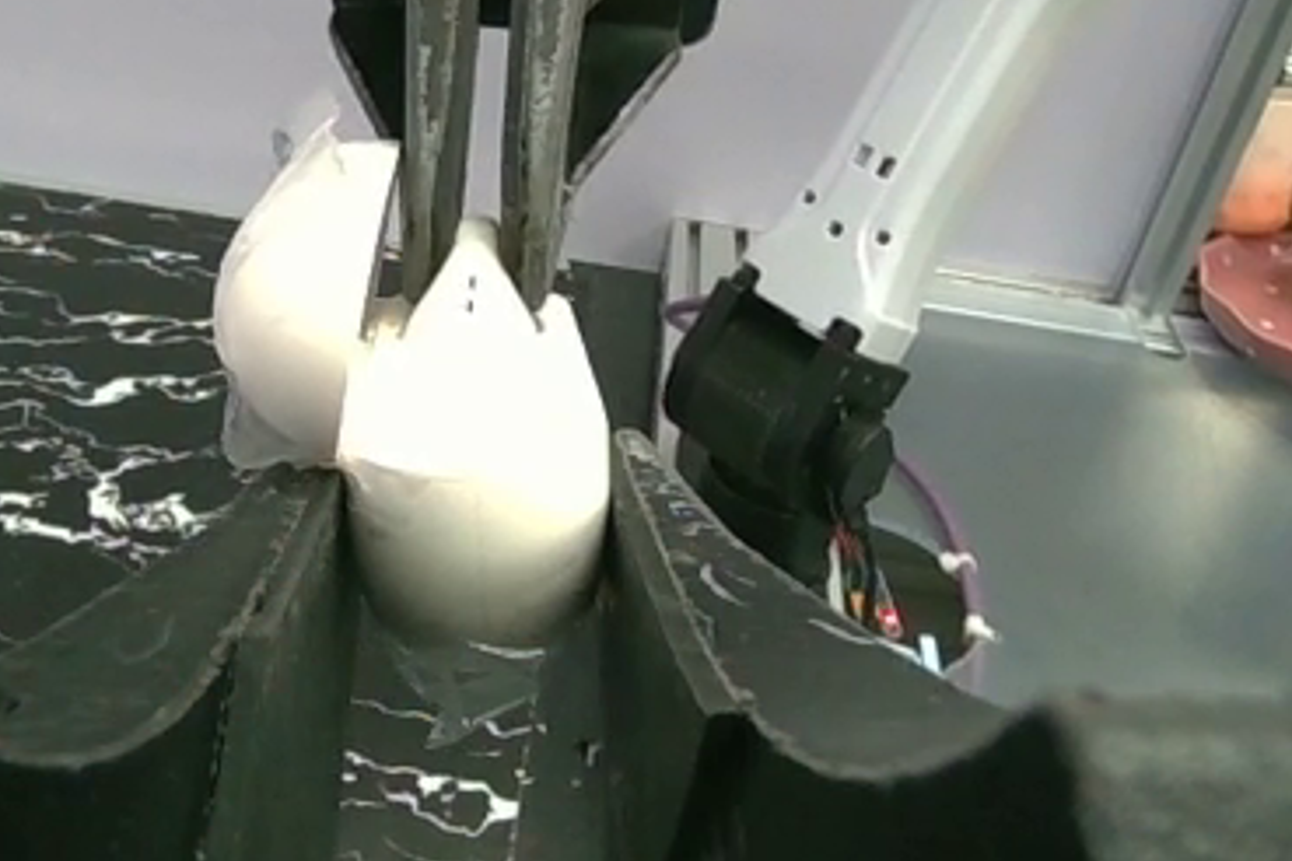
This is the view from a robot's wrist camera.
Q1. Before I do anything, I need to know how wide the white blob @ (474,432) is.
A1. 2.4cm

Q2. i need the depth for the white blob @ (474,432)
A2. 11.6cm

